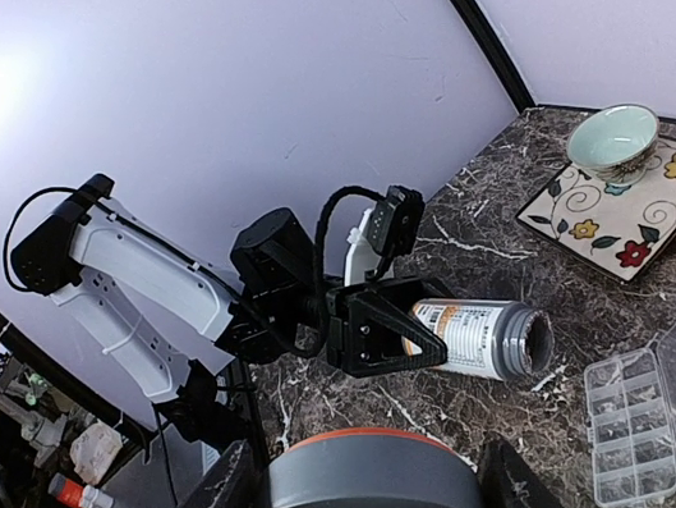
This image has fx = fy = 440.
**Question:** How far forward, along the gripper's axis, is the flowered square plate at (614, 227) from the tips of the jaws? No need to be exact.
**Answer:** Close to 336 mm.

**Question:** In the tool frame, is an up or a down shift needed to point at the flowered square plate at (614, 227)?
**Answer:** You'd move down.

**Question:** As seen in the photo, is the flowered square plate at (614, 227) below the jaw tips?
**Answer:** No.

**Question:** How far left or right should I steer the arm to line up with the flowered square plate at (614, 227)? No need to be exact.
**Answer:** 271 mm right, approximately.

